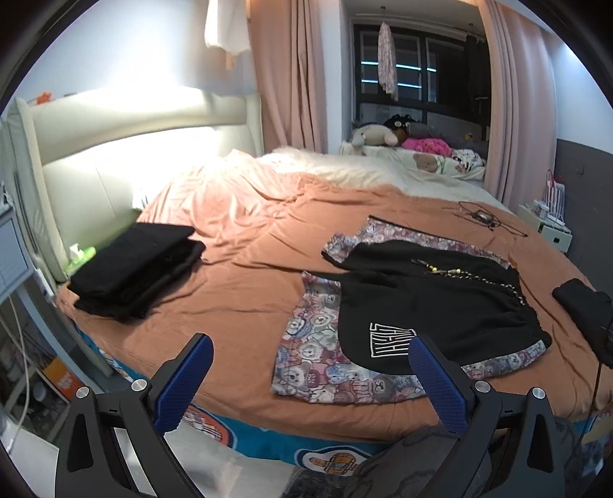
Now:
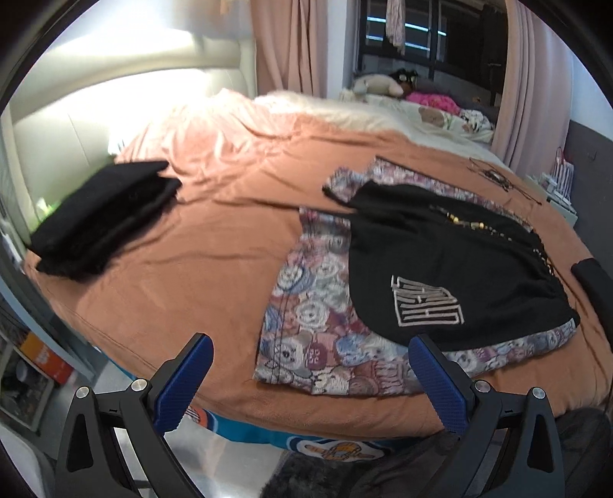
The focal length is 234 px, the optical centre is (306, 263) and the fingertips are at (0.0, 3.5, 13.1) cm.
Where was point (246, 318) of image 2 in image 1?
[264, 353]
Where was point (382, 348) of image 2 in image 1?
[358, 372]
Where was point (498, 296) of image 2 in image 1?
[461, 331]
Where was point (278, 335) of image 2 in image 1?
[287, 365]
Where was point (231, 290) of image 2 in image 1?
[253, 335]
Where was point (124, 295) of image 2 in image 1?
[168, 336]
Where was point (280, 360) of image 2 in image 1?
[288, 380]
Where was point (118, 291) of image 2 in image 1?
[162, 333]
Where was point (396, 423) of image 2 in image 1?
[367, 424]
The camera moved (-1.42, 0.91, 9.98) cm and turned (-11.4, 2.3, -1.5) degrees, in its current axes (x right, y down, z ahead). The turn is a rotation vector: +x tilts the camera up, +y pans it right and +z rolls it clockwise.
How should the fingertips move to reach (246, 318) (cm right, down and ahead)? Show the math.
In image 1: (264, 353)
Lens distortion: too large to triangulate
Estimated depth ≈ 21.9 cm
Right of the camera ≈ -5.9 cm
Down from the camera ≈ 5.4 cm
Offset = (right, down, depth) - fingertips = (-5.9, 5.4, 21.9) - (0.0, 3.5, 13.1) = (-5.9, 1.9, 8.8) cm
Between the fingers? no
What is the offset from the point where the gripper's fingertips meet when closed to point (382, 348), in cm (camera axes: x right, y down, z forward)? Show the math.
In image 1: (358, 372)
Lens distortion: small
With the camera's turn undone = (358, 372) rotated by (11.4, -2.3, 1.5) degrees = (343, 320)
Shift in x = 343 - 382 = -39 px
Pixels from centre = 343 - 306 = 37 px
Depth = (focal length · move right - pixels from centre · move ahead) / shift = (234 · (-1.42) - 37 · 9.98) / (-39) = (-332.28 - 369.26) / (-39) = -701.54 / (-39) = 18.0 cm
Right of the camera ≈ 6.3 cm
Down from the camera ≈ 7.1 cm
Offset = (right, down, depth) - fingertips = (6.3, 7.1, 18.0) - (0.0, 3.5, 13.1) = (6.3, 3.6, 4.9) cm
Between the fingers? no
